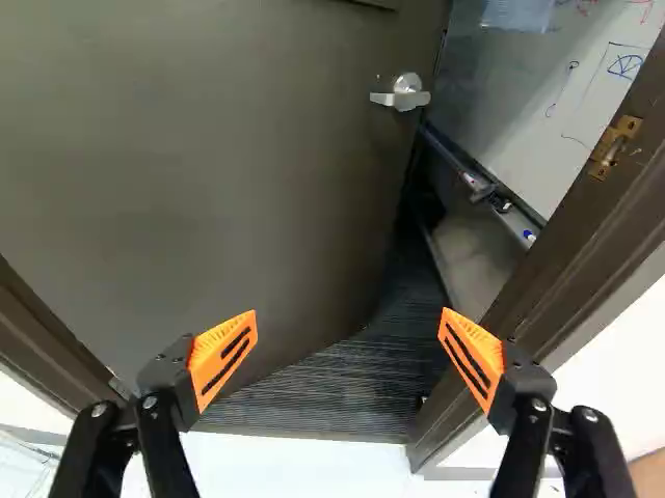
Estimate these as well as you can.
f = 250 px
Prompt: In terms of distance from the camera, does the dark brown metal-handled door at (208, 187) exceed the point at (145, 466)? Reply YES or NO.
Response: YES

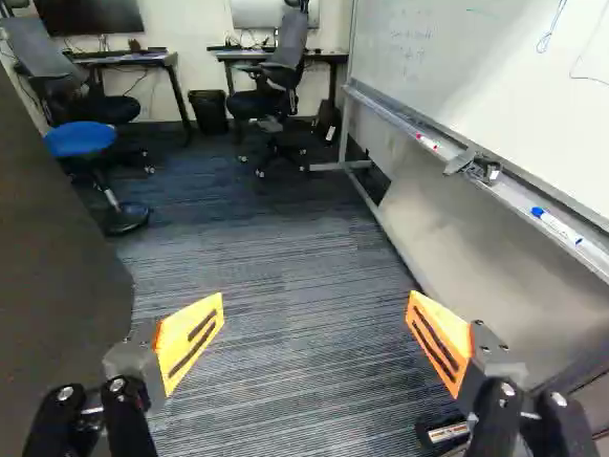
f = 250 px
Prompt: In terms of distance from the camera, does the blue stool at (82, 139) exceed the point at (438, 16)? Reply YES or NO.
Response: YES

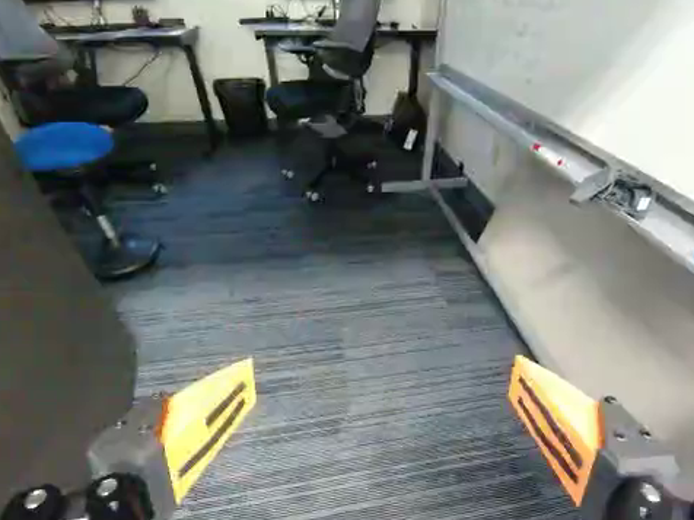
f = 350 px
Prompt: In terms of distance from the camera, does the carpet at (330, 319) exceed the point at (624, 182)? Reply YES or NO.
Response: YES

